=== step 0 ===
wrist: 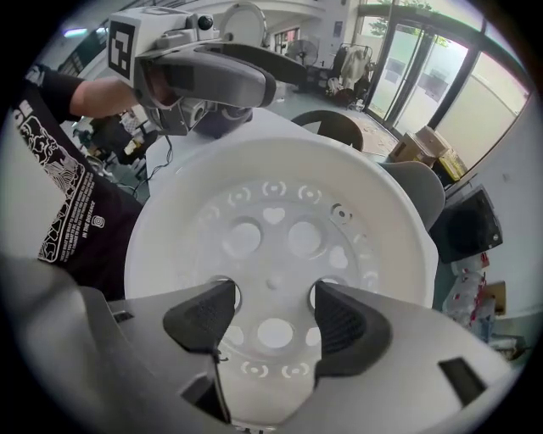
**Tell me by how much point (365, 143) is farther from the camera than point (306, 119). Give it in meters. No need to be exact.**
Point (365, 143) is farther by 1.0 meters.

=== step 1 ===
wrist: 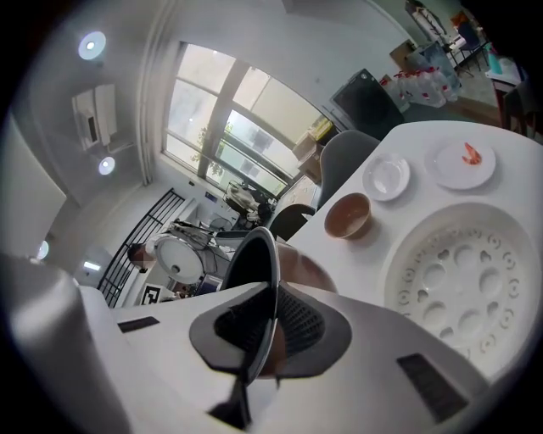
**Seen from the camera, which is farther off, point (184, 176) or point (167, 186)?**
Point (167, 186) sits farther back.

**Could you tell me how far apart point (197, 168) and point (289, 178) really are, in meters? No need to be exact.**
Roughly 3.4 meters.

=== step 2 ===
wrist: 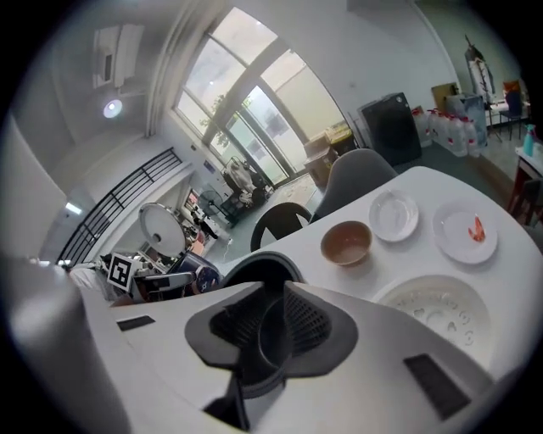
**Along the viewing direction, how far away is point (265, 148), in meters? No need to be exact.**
Depth: 3.3 meters.

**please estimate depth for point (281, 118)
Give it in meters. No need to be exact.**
I'd say 2.6 meters.

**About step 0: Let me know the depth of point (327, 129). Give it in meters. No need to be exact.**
About 0.8 meters from the camera.

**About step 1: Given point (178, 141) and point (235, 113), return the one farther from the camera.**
That's point (178, 141).

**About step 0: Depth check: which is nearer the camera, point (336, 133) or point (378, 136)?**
Point (336, 133), it seems.

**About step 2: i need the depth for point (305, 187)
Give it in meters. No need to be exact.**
That's 2.7 meters.

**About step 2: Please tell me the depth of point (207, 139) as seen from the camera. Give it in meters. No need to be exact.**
3.6 meters or so.

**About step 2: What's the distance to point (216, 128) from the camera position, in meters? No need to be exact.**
Roughly 3.2 meters.

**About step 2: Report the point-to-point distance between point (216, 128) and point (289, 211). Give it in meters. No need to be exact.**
4.0 meters or so.

